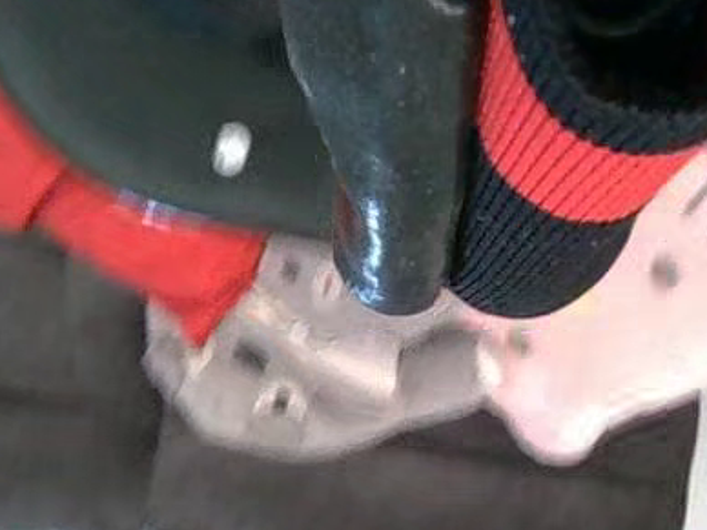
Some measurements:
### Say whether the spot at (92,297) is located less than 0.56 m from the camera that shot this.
nope

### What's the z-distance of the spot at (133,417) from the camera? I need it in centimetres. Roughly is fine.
96 cm

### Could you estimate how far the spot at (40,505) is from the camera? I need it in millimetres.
944 mm

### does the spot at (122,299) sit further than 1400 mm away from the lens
nope

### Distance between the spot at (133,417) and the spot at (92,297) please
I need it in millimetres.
163 mm

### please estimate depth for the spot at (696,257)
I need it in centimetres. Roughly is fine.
73 cm

